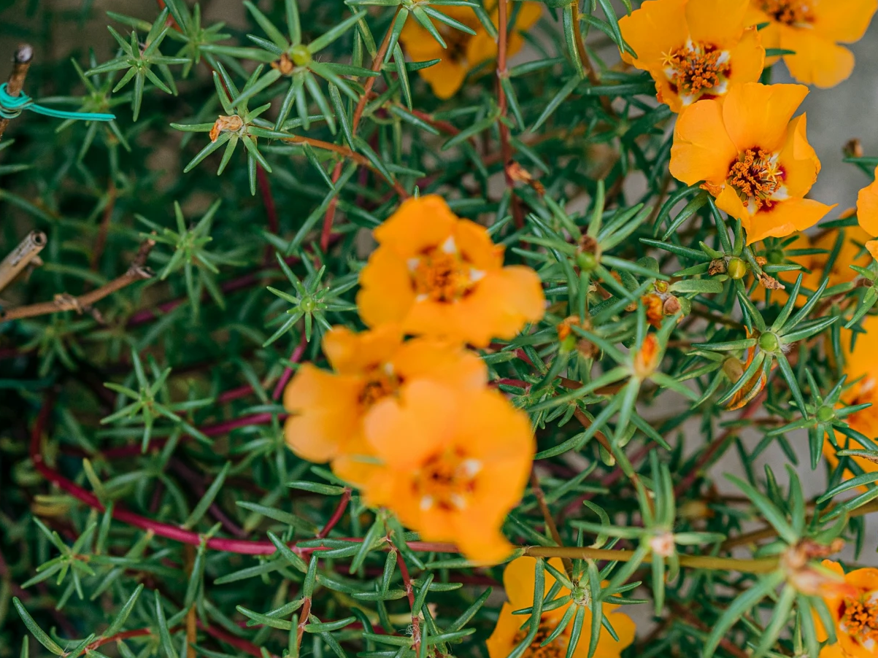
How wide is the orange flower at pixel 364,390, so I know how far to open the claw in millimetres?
36mm
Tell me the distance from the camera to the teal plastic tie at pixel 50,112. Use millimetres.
284mm
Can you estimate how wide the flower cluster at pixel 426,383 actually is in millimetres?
43mm
